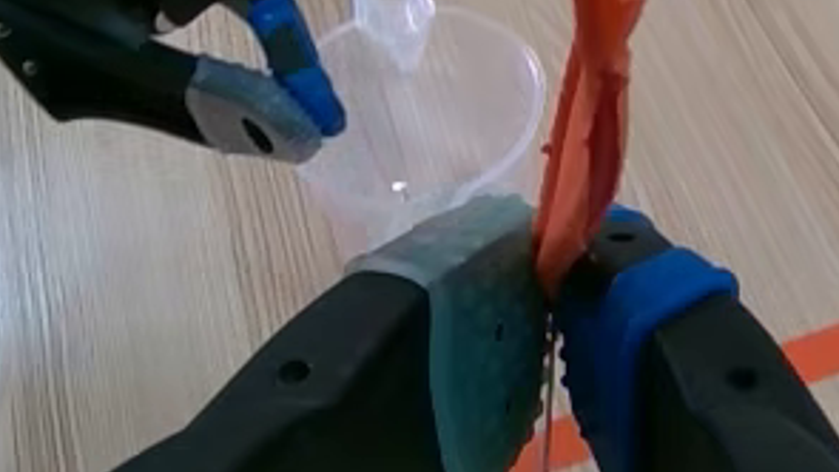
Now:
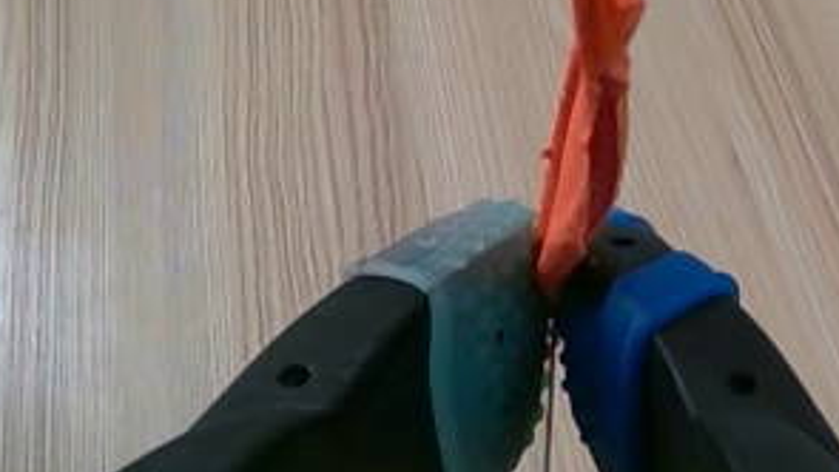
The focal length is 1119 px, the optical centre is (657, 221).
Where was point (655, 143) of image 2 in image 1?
out of view
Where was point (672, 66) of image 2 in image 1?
out of view
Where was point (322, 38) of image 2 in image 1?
out of view
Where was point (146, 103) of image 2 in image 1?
out of view
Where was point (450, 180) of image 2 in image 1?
out of view
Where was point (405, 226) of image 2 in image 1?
out of view
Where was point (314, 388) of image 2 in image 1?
on the gripper
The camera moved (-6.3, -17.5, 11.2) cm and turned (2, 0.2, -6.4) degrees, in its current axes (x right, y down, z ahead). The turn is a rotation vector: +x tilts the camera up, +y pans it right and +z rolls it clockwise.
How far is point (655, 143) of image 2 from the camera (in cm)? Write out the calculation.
In image 1: out of view, so can't triangulate
Estimated depth ≈ 50.8 cm
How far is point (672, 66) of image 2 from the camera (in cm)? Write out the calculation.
In image 1: out of view, so can't triangulate
Estimated depth ≈ 53.4 cm
